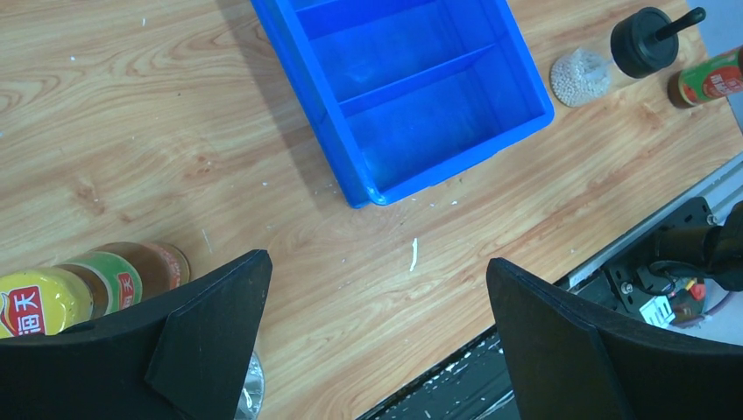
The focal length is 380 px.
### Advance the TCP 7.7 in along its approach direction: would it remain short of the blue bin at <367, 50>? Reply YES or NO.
YES.

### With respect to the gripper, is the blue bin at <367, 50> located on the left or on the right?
Left.

